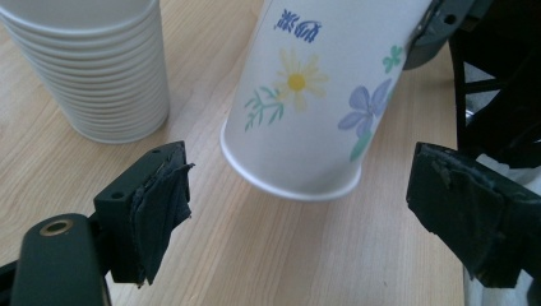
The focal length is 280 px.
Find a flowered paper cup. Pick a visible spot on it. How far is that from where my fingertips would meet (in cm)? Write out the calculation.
Where the fingertips would meet: at (295, 158), depth ≈ 11.2 cm
Flowered paper cup: at (326, 60), depth ≈ 8.3 cm
Ahead = object depth − fingertip depth = 8.3 − 11.2 = -2.9 cm
Right of the fingertips ≈ 0.7 cm
Down from the fingertips ≈ -3.0 cm
Straight-line distance = √(ahead² + right² + down²) = √((-2.9)² + 0.7² + (-3.0)²) = 4.2 cm
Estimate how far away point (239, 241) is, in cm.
18.6
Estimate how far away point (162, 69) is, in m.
0.180
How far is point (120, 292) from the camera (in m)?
0.157
